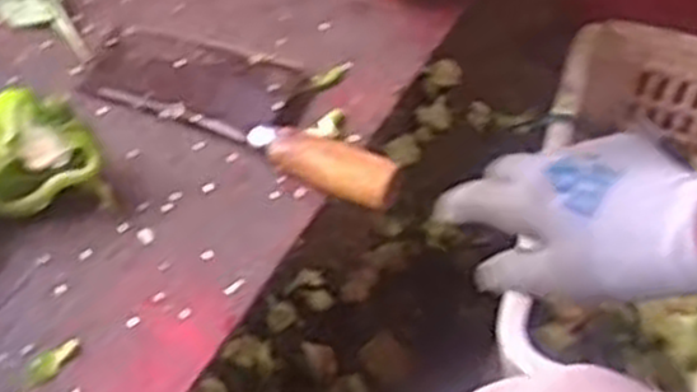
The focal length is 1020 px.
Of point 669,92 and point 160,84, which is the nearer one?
point 160,84

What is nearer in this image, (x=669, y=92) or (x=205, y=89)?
(x=205, y=89)

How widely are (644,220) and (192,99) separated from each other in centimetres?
34.3

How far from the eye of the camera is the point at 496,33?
4.408ft

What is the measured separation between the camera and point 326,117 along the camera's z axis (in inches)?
27.95

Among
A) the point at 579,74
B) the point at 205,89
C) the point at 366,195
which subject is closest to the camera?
the point at 366,195

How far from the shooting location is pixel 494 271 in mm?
561

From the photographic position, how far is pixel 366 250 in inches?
42.15

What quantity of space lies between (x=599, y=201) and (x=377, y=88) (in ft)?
0.872

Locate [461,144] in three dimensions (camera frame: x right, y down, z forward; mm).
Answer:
(126, -59, 1170)

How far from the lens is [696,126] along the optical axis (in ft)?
3.093

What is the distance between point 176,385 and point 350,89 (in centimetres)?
26.6

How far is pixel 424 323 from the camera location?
40.15 inches

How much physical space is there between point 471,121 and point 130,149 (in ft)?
1.919

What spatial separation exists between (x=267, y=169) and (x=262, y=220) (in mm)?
38

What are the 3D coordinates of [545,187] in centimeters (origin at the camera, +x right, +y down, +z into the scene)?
(9.8, -0.4, 52.1)

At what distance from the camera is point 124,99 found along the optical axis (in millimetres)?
711

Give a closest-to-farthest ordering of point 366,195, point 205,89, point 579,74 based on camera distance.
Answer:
point 366,195 < point 205,89 < point 579,74

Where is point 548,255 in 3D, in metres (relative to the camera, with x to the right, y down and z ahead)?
(0.099, 0.029, 0.519)

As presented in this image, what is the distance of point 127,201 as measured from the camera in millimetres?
673

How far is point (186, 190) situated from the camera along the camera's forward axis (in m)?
0.670

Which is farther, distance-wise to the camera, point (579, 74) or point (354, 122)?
point (579, 74)

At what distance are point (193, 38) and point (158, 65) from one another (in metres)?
0.037
